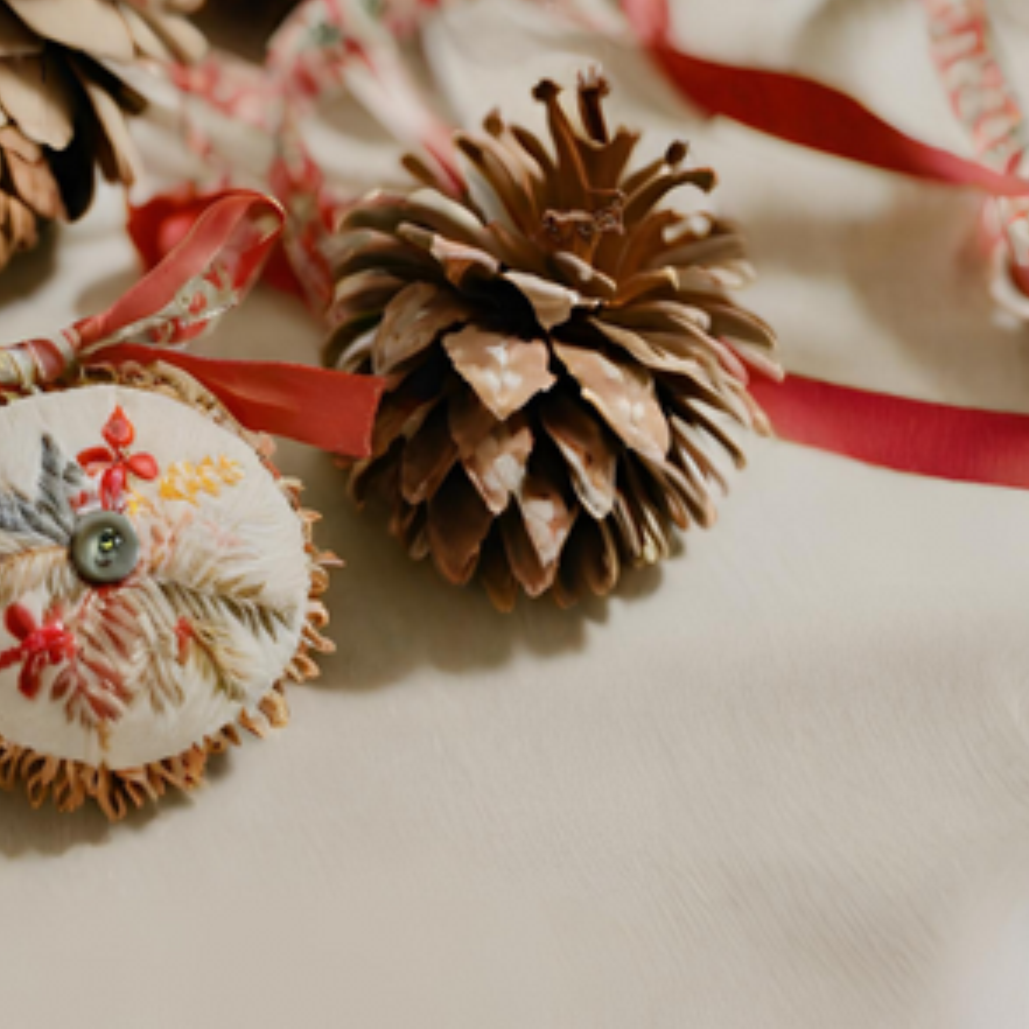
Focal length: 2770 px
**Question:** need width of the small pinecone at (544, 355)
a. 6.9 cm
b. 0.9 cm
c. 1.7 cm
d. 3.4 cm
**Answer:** a.

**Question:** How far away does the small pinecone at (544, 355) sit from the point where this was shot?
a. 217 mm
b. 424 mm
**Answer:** b.

